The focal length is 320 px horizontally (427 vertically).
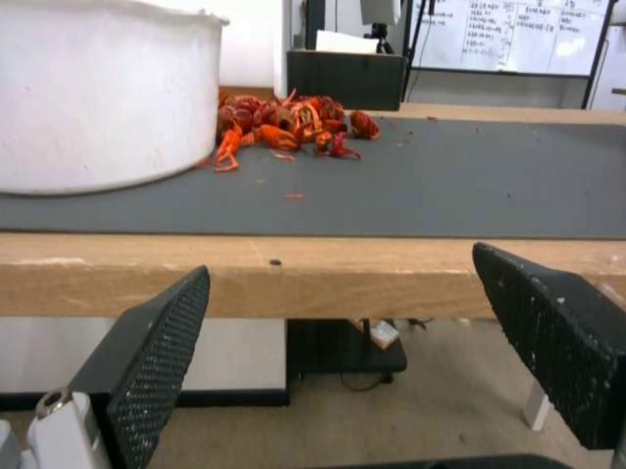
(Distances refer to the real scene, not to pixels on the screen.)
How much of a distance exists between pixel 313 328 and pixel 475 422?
61.0cm

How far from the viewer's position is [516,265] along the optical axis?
0.309ft

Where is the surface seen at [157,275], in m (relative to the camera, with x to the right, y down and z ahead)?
(-0.072, 0.014, 0.146)

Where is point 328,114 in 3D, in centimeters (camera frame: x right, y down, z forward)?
(2.1, -11.9, 41.3)

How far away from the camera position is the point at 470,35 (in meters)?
2.34

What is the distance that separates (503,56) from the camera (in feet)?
7.87

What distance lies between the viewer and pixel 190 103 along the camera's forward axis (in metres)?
0.24

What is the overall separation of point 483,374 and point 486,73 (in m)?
1.96

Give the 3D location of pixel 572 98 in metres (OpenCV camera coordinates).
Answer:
(2.257, -0.904, 2.732)

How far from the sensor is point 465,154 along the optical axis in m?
0.34

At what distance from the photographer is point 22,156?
188 millimetres

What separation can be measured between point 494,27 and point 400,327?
199.1cm

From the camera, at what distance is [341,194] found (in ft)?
0.75

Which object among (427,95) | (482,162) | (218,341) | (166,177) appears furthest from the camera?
(427,95)

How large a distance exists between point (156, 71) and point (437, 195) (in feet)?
0.67

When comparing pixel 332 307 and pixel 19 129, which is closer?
pixel 332 307

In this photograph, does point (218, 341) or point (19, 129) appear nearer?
point (19, 129)

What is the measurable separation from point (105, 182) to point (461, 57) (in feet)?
8.83

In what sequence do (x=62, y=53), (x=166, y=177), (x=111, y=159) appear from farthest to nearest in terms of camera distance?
(x=166, y=177)
(x=111, y=159)
(x=62, y=53)

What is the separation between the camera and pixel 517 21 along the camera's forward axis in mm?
2335

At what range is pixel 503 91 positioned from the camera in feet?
8.95

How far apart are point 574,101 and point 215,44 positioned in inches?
137.30

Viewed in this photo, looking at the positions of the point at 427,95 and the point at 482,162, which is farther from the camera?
the point at 427,95
